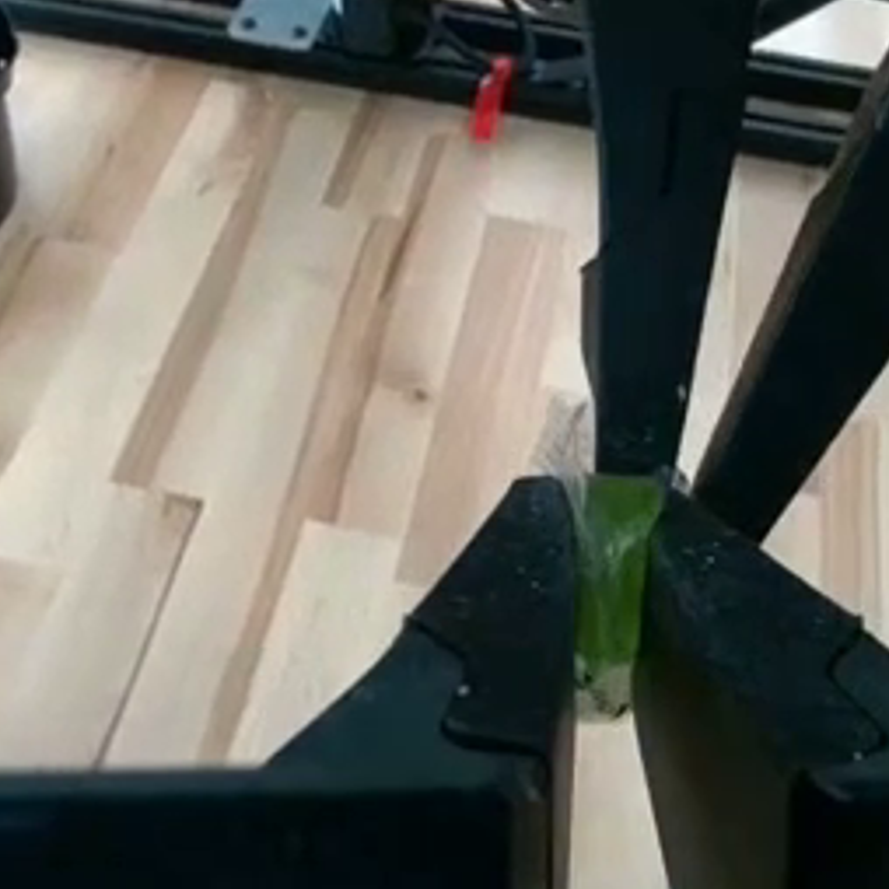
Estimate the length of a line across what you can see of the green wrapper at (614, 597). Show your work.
True size ≈ 2.0 cm
Opposite edges: (614, 477), (614, 715)
Apparent size = 715 - 477 = 238 px
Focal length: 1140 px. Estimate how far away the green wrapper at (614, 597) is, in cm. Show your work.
Depth = focal length · true size / apparent size = 1140 · 2.0 / 238 = 9.6 cm
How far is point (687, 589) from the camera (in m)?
0.08
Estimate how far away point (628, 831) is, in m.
0.41
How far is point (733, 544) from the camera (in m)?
0.09
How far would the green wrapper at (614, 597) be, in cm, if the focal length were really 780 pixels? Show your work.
Depth = focal length · true size / apparent size = 780 · 2.0 / 238 = 6.6 cm
